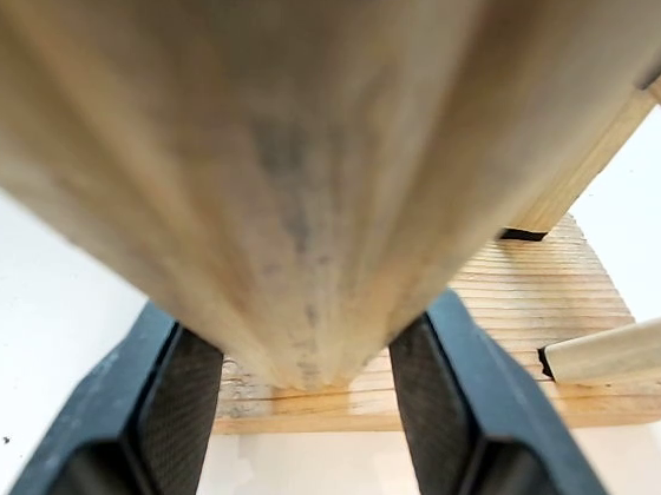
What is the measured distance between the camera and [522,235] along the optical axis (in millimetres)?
213

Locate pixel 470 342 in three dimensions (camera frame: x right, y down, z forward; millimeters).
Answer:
(26, 18, 67)

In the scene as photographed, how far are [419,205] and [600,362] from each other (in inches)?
5.15

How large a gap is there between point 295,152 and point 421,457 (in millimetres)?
63

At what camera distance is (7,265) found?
0.191 meters

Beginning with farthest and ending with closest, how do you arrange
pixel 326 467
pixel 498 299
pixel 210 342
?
pixel 498 299 > pixel 326 467 > pixel 210 342

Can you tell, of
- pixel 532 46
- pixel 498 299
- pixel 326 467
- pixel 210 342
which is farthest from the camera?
pixel 498 299

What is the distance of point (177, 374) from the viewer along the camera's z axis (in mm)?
65

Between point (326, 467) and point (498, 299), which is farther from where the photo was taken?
point (498, 299)

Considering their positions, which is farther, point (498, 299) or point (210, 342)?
point (498, 299)

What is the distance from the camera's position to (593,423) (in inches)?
6.12

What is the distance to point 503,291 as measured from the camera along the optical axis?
18.3 cm

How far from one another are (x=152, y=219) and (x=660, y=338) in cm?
15.1

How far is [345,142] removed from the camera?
4.7 centimetres

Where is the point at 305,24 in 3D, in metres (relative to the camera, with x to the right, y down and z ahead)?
(-0.003, -0.026, 0.042)

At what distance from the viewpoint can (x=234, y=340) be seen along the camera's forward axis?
76 millimetres

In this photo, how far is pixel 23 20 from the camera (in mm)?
38

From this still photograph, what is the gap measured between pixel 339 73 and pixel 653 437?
0.678ft

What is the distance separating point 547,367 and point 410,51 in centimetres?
16.0

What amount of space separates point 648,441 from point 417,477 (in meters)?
0.150

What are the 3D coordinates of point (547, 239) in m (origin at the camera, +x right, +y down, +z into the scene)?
(0.128, -0.004, 0.217)

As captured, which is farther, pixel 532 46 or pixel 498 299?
pixel 498 299

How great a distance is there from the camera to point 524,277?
194mm
